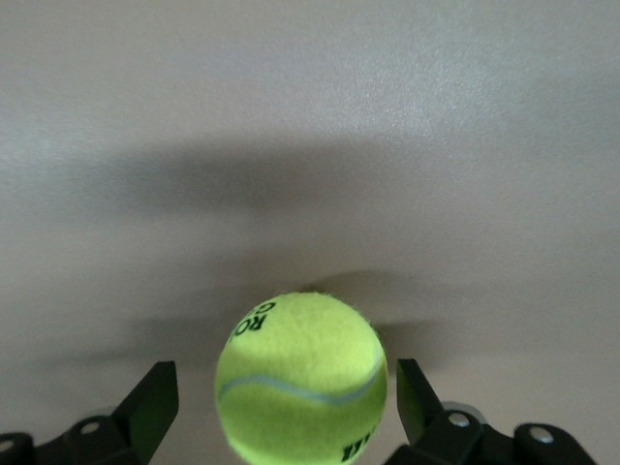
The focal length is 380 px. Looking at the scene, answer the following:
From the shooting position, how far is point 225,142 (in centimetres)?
15.7

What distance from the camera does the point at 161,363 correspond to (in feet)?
0.48

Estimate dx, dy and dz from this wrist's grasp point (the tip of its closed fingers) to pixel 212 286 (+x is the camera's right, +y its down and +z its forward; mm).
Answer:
(-35, -36, 10)

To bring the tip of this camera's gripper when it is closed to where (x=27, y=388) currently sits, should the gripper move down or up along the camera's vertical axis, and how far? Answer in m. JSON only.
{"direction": "down", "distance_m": 0.021}

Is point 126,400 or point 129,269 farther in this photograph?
point 129,269

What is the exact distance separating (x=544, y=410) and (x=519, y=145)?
129mm

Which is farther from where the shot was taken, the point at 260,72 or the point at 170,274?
the point at 170,274

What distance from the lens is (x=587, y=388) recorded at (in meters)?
0.18

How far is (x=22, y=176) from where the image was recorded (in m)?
0.17

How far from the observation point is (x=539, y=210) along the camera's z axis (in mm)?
158

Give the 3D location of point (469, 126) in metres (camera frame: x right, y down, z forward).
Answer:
(0.063, -0.044, 0.151)

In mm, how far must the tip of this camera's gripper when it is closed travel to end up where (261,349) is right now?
39

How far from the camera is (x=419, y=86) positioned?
0.486 ft

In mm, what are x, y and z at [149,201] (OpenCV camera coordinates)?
(-72, -14, 165)

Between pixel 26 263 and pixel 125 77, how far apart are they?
0.328 ft

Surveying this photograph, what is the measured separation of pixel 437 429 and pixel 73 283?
0.553 ft

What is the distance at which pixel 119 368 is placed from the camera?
18.7 cm

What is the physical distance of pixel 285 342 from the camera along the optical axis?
131 mm

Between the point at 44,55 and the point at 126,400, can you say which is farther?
the point at 44,55

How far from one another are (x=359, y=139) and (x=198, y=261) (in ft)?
0.29

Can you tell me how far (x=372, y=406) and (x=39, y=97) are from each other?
0.598 ft

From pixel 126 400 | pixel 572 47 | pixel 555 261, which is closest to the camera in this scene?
pixel 126 400

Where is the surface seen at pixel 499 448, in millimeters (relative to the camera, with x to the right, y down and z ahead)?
(50, 58, 100)

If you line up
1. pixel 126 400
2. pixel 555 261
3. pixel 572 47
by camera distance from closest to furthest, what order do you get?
pixel 126 400, pixel 572 47, pixel 555 261

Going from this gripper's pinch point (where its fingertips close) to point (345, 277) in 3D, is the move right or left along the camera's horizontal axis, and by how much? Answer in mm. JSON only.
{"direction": "right", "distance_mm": 26}

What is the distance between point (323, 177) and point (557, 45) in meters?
0.10

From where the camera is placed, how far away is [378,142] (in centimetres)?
15.4
